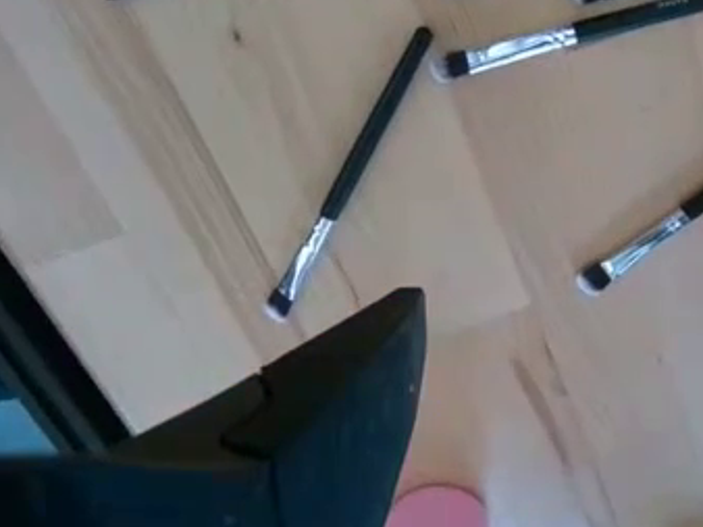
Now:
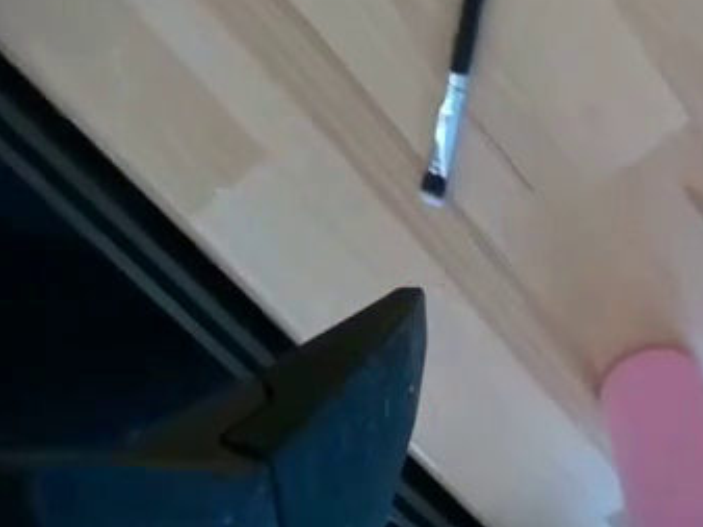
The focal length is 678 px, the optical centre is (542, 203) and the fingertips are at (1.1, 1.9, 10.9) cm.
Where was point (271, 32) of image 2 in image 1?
[158, 129]
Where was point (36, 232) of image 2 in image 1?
out of view
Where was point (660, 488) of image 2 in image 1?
out of view
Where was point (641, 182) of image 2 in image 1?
[475, 344]
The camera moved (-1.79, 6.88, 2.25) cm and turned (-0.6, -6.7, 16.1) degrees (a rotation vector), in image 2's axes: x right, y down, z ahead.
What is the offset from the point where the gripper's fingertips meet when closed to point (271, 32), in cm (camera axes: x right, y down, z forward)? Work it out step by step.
Match in image 1: (158, 129)
Lens distortion: small
With the camera's turn undone = (158, 129) rotated by (0.6, 6.7, -16.1) degrees = (250, 219)
Shift in y = 219 - 32 = 187 px
Pixels from centre = 219 - 203 = 16 px
Depth = (focal length · move down - pixels from centre · move ahead) / shift = (678 · 6.88 - 16 · 2.25) / 187 = (4664.64 - 36) / 187 = 4628.64 / 187 = 24.8 cm
Right of the camera = (x - centre x) · depth / focal length = (271 - 542) · 24.8 / 678 = -9.9 cm
Down from the camera = (y - centre y) · depth / focal length = (32 - 203) · 24.8 / 678 = -6.3 cm
Offset = (right, down, depth) - fingertips = (-9.9, -6.3, 24.8) - (1.1, 1.9, 10.9) = (-11.0, -8.2, 13.9) cm
Between the fingers? no
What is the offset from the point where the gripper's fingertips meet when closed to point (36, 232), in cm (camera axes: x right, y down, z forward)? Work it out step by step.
Match in image 1: out of view, so can't triangulate
Estimated depth ≈ 26.9 cm
Right of the camera ≈ -20.3 cm
Down from the camera ≈ 1.1 cm
Offset = (right, down, depth) - fingertips = (-20.3, 1.1, 26.9) - (1.1, 1.9, 10.9) = (-21.4, -0.8, 16.0) cm
Between the fingers? no
